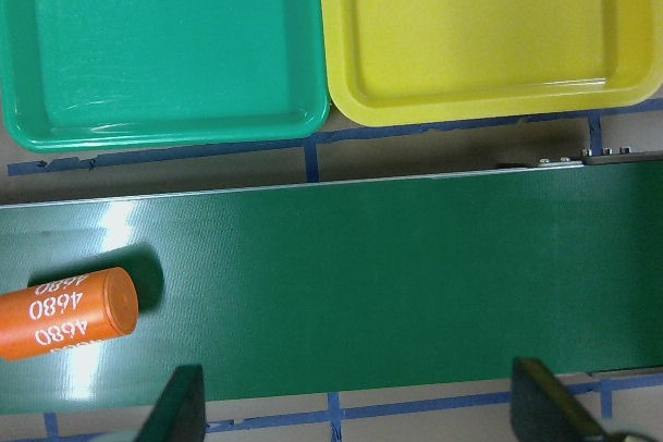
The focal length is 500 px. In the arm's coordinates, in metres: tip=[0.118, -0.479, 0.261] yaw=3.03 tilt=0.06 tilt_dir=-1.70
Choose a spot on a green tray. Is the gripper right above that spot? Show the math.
Green tray: at (142, 37)
Going straight down, the gripper lands at: (335, 265)
Offset right in the image ≈ -0.150 m
Offset up in the image ≈ 0.177 m
Image right, in the arm's axes = (cos(yaw), sin(yaw)) = (cos(3.03), sin(3.03)) = (-0.994, 0.111)
Image up, in the arm's axes = (-sin(yaw), cos(yaw)) = (-0.111, -0.994)
Move = offset right · image right + offset up · image up = -0.150 · (-0.994, 0.111) + 0.177 · (-0.111, -0.994) = (0.129, -0.193) m
Goal = tip + move = (0.118, -0.479) + (0.129, -0.193) = (0.247, -0.672) m
Distance to move = √(0.129² + (-0.193)²) = 0.232 m
Lined up (within 0.02 m)? 0.232 ≥ 0.02, so no
